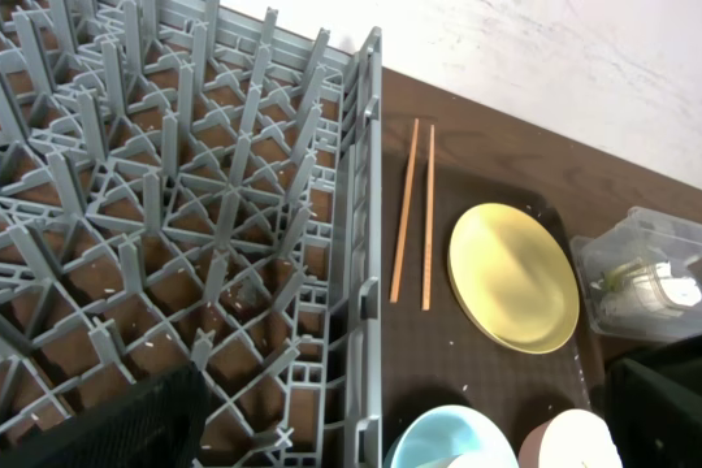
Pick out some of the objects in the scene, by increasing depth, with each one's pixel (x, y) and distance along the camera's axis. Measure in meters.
1. light blue cup: [443, 432], 0.361 m
2. yellow plate: [508, 274], 0.505 m

